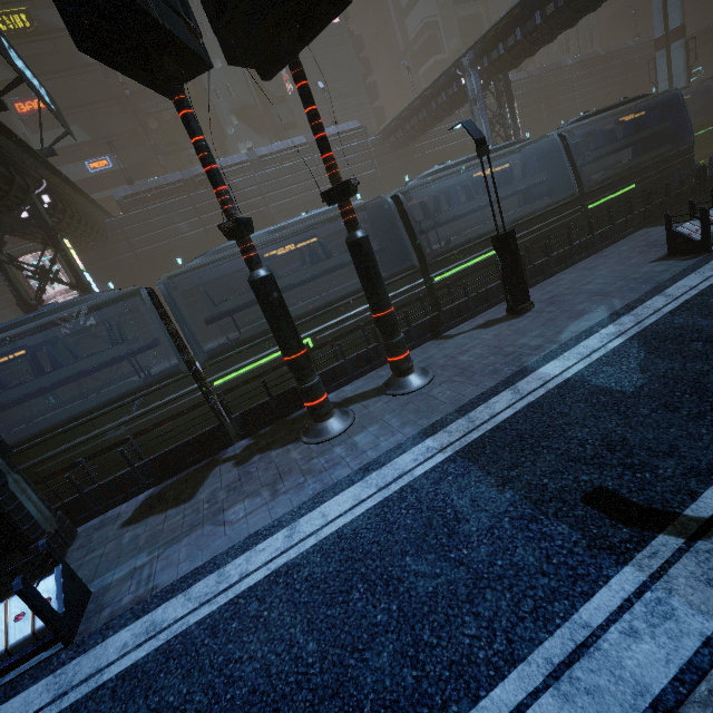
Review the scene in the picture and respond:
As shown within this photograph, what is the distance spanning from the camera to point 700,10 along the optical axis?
6838 centimetres

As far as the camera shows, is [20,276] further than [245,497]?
Yes

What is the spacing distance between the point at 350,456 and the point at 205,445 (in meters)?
4.54

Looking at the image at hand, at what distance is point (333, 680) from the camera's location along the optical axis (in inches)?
143

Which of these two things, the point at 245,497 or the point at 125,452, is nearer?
the point at 245,497

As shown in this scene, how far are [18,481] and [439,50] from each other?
248ft

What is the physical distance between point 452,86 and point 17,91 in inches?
1529

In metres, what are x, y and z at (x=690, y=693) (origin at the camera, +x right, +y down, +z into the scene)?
(2.52, 2.55, 2.69)

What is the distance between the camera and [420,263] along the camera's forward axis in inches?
517

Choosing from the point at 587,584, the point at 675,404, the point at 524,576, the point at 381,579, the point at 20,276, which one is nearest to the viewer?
the point at 587,584

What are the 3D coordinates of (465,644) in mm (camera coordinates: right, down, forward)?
(1066, 2826, 3498)

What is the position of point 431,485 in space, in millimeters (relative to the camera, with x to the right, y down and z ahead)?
(1191, 2037, 5645)

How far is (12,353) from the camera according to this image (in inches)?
351

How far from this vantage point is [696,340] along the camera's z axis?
21.6 feet

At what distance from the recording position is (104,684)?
452 cm

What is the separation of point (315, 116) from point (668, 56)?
44479mm

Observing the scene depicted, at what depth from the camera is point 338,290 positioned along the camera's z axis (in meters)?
11.9

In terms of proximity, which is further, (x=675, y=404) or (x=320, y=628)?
(x=675, y=404)

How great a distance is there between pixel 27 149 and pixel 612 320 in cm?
2280

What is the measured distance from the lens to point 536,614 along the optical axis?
351 cm

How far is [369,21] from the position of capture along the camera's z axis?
216ft

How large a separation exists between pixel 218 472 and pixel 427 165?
3969 centimetres

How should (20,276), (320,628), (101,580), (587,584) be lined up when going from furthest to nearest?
(20,276) > (101,580) > (320,628) > (587,584)
